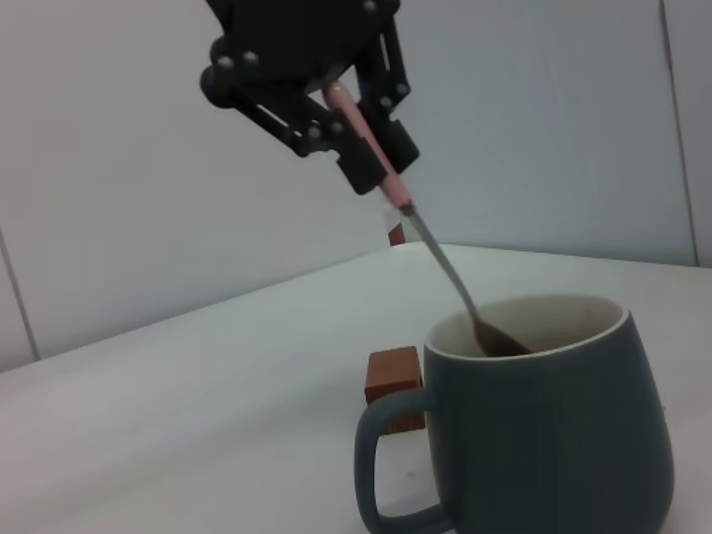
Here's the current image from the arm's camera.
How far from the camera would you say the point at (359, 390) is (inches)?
22.2
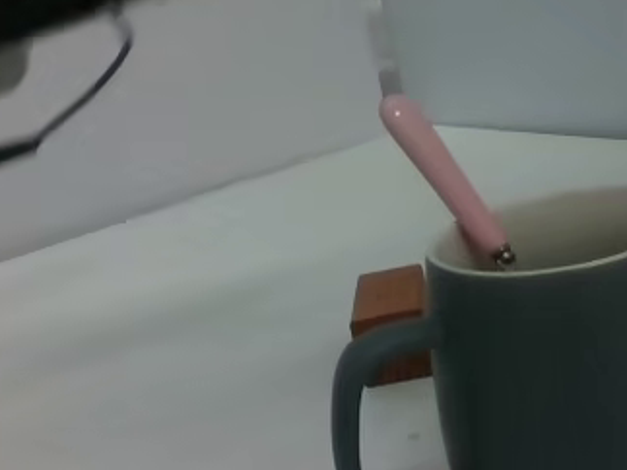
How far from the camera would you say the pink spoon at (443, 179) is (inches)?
14.1
